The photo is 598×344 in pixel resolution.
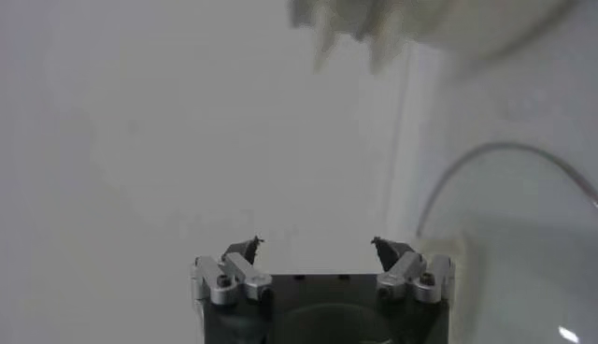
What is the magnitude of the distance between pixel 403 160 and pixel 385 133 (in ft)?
0.414

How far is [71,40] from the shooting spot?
0.581m

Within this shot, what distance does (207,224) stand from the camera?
0.618m

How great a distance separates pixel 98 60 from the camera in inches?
23.10

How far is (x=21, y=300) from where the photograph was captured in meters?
0.583

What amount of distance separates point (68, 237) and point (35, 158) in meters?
0.163

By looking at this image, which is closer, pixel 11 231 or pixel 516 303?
pixel 516 303

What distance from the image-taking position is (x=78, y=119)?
1.917 feet

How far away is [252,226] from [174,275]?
0.605 ft

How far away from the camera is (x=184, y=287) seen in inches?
24.60

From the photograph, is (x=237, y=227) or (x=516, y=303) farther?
(x=237, y=227)

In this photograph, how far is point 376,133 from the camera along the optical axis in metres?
0.635

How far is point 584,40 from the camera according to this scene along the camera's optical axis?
0.206 metres

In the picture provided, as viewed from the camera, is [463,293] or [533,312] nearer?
[533,312]

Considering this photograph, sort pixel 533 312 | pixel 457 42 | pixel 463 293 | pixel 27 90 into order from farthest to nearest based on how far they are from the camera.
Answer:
pixel 27 90 > pixel 457 42 > pixel 463 293 > pixel 533 312

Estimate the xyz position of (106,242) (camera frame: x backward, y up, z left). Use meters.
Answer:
(-0.598, -0.136, 0.382)

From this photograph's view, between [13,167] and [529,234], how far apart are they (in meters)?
0.792

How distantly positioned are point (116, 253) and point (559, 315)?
67.1 centimetres

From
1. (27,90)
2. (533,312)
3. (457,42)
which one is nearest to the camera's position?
(533,312)

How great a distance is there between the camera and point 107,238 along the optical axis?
0.598 meters

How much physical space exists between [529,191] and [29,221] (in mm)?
777

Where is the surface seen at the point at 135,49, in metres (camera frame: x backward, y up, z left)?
(-0.593, 0.241, 0.321)

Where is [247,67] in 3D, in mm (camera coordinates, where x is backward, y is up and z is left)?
(-607, 208, 106)
